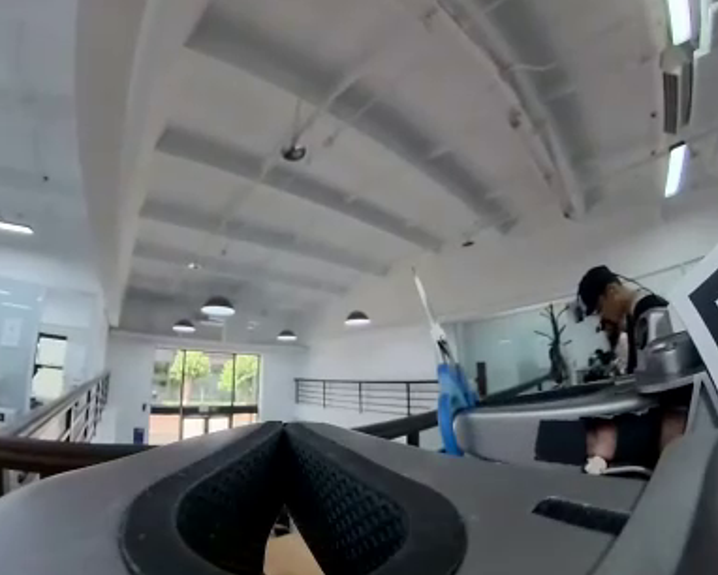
- Checking: how far is pixel (31,185) from my camera right now?
A: 2.23 m B: 3.40 m
- A: 2.23 m
- Distance from camera to pixel (168,100): does it exceed 5 m?
A: Yes B: No
- B: No
- Give the depth of pixel (343,369) relative to the camera.
A: 4.95 m B: 3.42 m C: 7.16 m
- C: 7.16 m
- What's the range from the camera to pixel (408,149)?
A: 6.77 m B: 3.24 m
- B: 3.24 m
- Find the distance between pixel (138,286) and the camera.
A: 24.28 m B: 11.36 m C: 5.32 m
- C: 5.32 m
